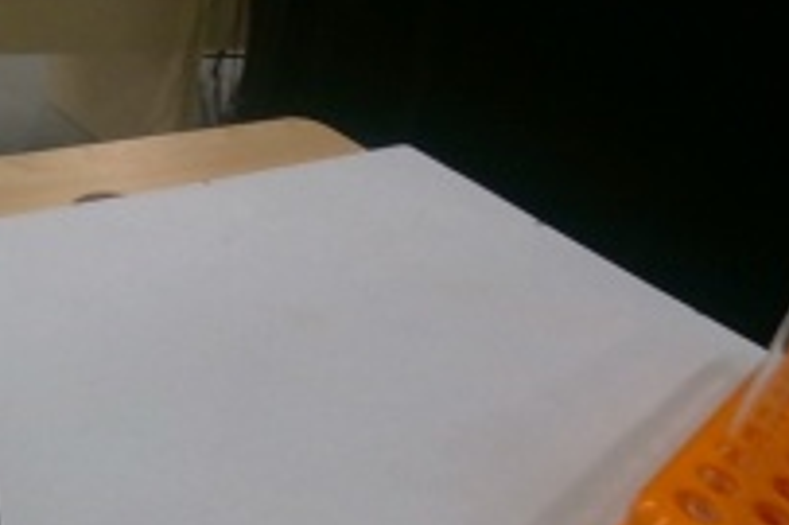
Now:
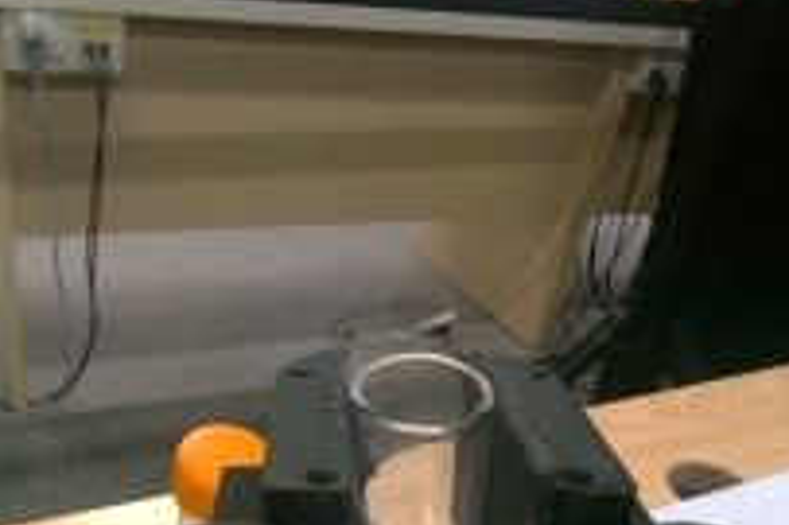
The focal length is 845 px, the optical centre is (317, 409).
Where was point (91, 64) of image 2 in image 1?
out of view
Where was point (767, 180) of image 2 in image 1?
[338, 5]
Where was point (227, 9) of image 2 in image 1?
out of view
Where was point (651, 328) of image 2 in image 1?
hidden
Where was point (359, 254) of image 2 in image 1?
out of view
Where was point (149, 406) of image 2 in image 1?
out of view
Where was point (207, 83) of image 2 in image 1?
out of view
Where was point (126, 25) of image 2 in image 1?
out of view
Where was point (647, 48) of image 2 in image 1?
out of view
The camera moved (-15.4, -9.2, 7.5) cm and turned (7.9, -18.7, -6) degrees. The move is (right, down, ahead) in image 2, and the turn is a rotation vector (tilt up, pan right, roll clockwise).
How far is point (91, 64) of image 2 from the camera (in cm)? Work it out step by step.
Match in image 1: out of view, so can't triangulate
Estimated depth ≈ 126.3 cm
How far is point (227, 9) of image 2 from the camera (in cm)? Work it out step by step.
Match in image 1: out of view, so can't triangulate
Estimated depth ≈ 129.6 cm
